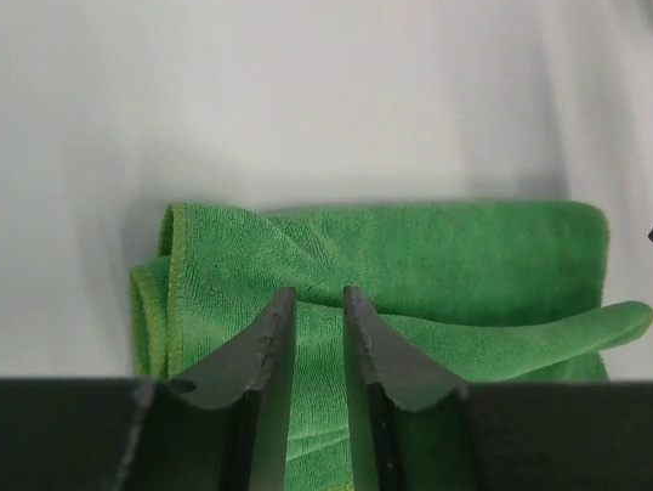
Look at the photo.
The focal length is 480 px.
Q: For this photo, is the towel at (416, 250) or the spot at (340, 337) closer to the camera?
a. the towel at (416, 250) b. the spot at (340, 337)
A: b
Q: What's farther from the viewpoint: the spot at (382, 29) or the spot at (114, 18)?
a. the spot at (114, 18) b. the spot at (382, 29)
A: b
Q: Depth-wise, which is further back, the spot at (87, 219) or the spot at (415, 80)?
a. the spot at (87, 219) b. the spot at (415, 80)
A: b
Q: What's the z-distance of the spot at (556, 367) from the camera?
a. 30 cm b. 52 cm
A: a
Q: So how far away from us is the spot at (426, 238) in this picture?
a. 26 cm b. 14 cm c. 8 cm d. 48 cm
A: a
